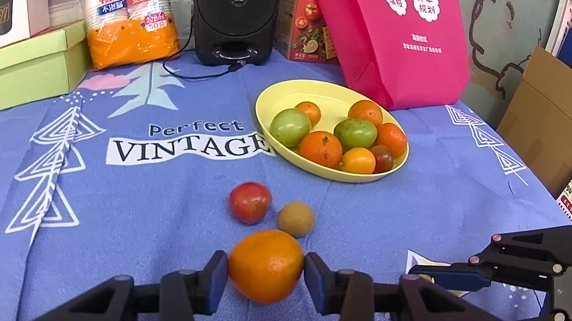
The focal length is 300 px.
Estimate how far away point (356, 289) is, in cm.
8.9
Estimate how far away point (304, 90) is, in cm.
37.8
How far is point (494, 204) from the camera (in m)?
0.260
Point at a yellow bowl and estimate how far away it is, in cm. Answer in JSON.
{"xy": [335, 99], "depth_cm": 38.7}
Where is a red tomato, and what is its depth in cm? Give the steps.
Pixel: (249, 199)
Edge pixels: (238, 220), (259, 183)
Apparent size = √((259 - 238)² + (220 - 183)²) = 43 px
Real size ≈ 3.1 cm
Distance from the camera = focal length · real size / apparent size = 300 · 3.1 / 43 = 21.6 cm
